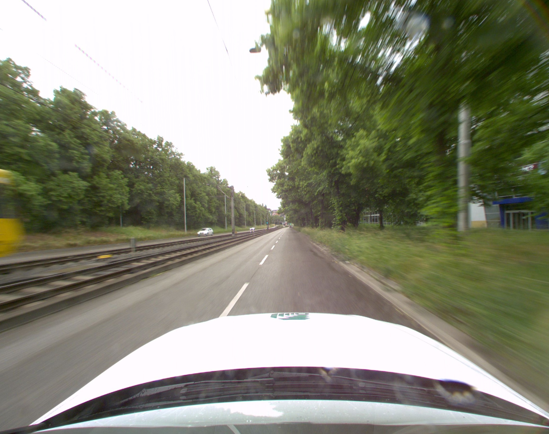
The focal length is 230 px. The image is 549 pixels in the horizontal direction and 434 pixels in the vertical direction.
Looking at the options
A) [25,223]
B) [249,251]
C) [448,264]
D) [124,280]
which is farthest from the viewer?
[249,251]

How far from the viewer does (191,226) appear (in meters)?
50.2

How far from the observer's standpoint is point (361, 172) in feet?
40.8

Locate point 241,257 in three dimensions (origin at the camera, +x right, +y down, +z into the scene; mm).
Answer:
(-1547, 1944, 11516)

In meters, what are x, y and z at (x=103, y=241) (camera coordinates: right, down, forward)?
(-17.20, 2.53, 24.68)

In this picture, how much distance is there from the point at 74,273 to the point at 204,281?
14.5ft

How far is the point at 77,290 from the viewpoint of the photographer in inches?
226

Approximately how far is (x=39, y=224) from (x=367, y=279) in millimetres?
12147

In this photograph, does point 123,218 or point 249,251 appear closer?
point 249,251

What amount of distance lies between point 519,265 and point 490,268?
5.22 ft

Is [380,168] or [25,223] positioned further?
[380,168]

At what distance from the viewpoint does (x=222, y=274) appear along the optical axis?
7655 millimetres

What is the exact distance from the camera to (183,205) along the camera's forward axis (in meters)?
47.6

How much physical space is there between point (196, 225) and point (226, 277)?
49.4 metres

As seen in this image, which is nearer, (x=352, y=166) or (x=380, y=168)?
(x=352, y=166)

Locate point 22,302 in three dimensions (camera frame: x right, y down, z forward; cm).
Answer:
(-482, 163, 475)

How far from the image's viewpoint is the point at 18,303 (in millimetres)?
4720

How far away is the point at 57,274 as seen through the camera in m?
8.01

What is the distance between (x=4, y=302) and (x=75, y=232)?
23.0 meters

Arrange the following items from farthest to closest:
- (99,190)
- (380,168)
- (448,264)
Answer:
1. (99,190)
2. (380,168)
3. (448,264)

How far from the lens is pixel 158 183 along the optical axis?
130ft

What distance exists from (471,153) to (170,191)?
130ft

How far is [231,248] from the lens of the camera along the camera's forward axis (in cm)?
1675
